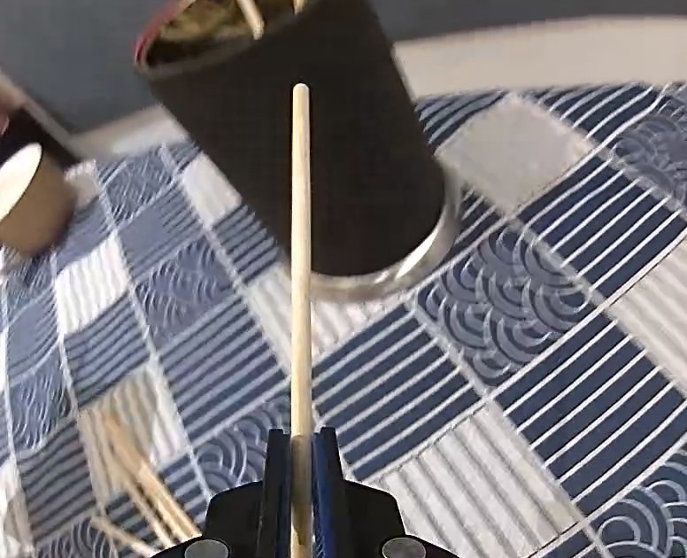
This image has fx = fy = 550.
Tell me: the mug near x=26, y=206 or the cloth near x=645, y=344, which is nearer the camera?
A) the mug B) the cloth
B) the cloth
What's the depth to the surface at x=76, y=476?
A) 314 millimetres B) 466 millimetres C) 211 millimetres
A) 314 millimetres
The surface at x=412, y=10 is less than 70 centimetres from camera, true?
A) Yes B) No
A) Yes
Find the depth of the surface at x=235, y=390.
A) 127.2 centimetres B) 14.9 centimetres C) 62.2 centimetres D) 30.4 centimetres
D) 30.4 centimetres
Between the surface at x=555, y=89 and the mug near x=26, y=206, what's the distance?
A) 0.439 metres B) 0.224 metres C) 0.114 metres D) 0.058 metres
A) 0.439 metres
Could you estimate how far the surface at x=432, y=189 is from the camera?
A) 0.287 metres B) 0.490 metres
A) 0.287 metres
